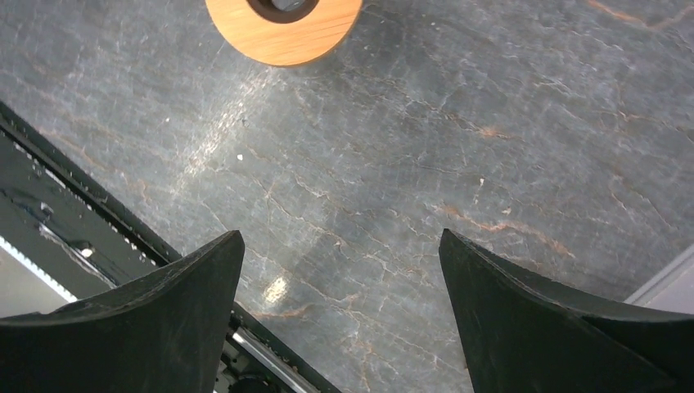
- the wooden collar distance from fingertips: 0.181 meters
